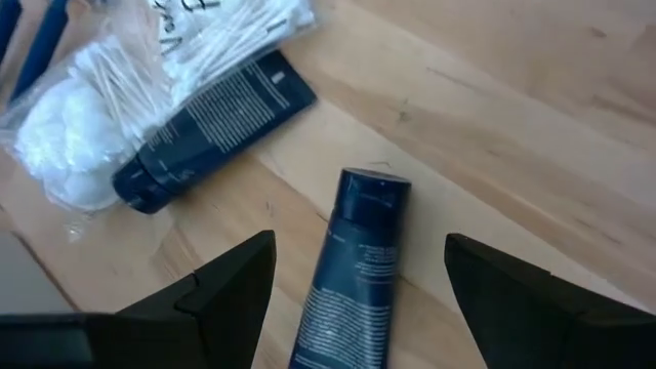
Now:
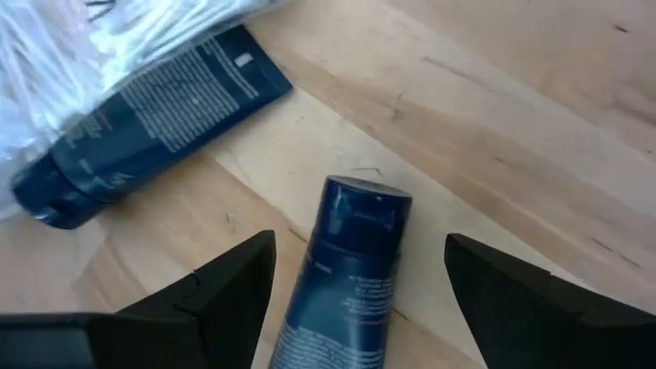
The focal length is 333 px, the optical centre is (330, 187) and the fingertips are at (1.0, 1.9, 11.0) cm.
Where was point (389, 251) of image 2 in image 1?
[391, 225]
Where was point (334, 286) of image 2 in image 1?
[348, 252]
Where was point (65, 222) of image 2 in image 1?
[147, 208]
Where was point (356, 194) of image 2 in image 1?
[364, 180]
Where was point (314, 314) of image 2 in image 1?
[333, 276]
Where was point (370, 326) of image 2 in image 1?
[378, 285]
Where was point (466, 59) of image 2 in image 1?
[463, 68]
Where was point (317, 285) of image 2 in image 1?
[335, 252]
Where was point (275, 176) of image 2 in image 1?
[304, 170]
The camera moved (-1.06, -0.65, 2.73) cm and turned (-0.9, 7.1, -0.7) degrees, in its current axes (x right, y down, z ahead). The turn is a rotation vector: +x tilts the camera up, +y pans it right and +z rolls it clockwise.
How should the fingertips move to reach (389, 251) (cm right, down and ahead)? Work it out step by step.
In image 1: (391, 225)
Lens distortion: small
Corrected for the turn = (391, 225) rotated by (0.9, -7.1, 0.7) degrees = (349, 220)
Shift in x = 349 − 389 = -40 px
Pixels from centre = 349 − 330 = 19 px
Depth = (focal length × move right − pixels from centre × move ahead) ÷ shift = (333 × (-1.06) − 19 × 2.73) ÷ (-40) = (-352.98 − 51.87) ÷ (-40) = -404.85 ÷ (-40) = 10.1 cm
Right of the camera = (x − centre x) × depth ÷ focal length = (389 − 330) × 10.1 ÷ 333 = 1.8 cm
Down from the camera = (y − centre y) × depth ÷ focal length = (251 − 187) × 10.1 ÷ 333 = 1.9 cm
From the fingertips = (right, down, depth) − fingertips = (1.8, 1.9, 10.1) − (1.0, 1.9, 11.0) = (0.8, 0.0, -0.9) cm
Is that point where the fingertips would close? yes
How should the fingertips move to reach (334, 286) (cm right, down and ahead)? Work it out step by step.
In image 1: (348, 252)
Lens distortion: small
Corrected for the turn = (348, 252) rotated by (0.9, -7.1, 0.7) degrees = (306, 247)
Shift in y = 247 − 286 = -39 px
Pixels from centre = 247 − 187 = 60 px
Depth = (focal length × move down − pixels from centre × move ahead) ÷ shift = (333 × (-0.65) − 60 × 2.73) ÷ (-39) = (-216.45 − 163.8) ÷ (-39) = -380.25 ÷ (-39) = 9.8 cm
Right of the camera = (x − centre x) × depth ÷ focal length = (334 − 330) × 9.8 ÷ 333 = 0.1 cm
Down from the camera = (y − centre y) × depth ÷ focal length = (286 − 187) × 9.8 ÷ 333 = 2.9 cm
From the fingertips = (right, down, depth) − fingertips = (0.1, 2.9, 9.8) − (1.0, 1.9, 11.0) = (-0.9, 1.0, -1.2) cm
Is that point where the fingertips would close? yes
